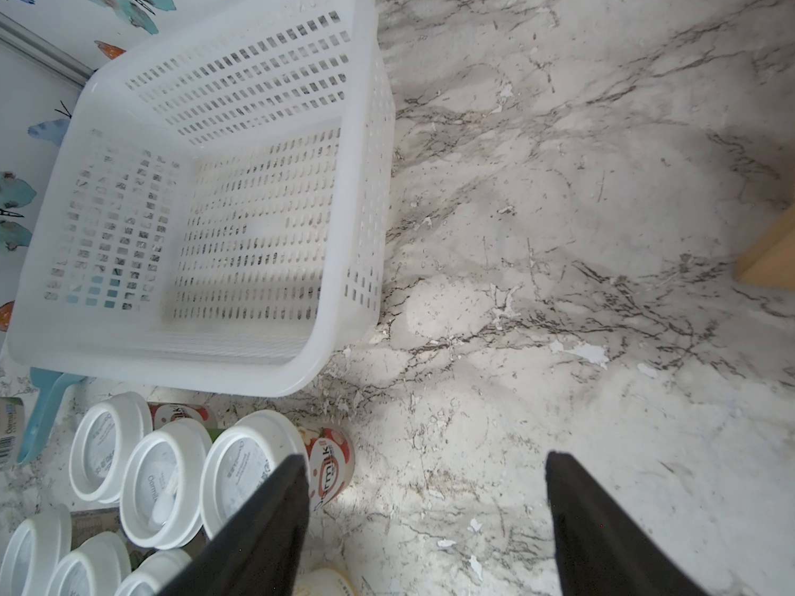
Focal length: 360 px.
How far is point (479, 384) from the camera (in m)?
0.234
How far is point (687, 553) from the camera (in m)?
0.175
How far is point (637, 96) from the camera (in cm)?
23.3
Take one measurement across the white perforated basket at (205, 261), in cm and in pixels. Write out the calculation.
True size ≈ 26.1 cm
Opposite edges: (187, 387), (222, 9)
Size in the image = sqrt((222 - 187)^2 + (387 - 9)^2) = 380 px
